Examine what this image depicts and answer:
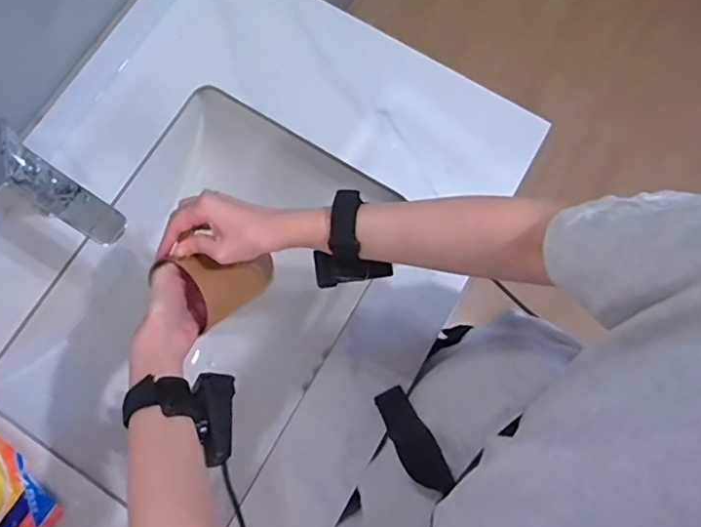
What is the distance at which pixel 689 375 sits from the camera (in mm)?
269

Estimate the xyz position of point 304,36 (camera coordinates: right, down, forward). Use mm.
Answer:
(-60, -296, 693)

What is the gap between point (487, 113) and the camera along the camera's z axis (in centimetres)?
70.8

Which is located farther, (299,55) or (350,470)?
(299,55)

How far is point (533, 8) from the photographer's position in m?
1.958

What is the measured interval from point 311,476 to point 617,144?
1958 mm

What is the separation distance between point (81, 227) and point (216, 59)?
301mm

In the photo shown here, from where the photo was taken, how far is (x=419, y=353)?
2.094ft

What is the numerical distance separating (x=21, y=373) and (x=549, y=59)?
200.9 cm

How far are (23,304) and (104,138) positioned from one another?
0.733ft

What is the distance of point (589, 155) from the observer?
2.205 metres

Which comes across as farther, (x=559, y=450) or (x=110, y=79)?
(x=110, y=79)

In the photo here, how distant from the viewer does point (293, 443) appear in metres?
0.594

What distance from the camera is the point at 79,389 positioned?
2.121 ft

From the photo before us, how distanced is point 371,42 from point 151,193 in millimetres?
361

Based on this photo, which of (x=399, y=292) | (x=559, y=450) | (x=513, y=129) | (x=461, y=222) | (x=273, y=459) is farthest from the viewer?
(x=513, y=129)

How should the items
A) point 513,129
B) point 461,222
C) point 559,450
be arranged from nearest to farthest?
point 559,450 < point 461,222 < point 513,129

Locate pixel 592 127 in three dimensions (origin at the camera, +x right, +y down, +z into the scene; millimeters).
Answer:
(881, -513, 2152)

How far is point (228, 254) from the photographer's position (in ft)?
1.642

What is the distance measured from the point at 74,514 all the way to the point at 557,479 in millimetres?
481

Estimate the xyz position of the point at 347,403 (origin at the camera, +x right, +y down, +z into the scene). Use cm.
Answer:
(-0.6, 14.9, 61.5)

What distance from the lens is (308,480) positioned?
0.585 metres
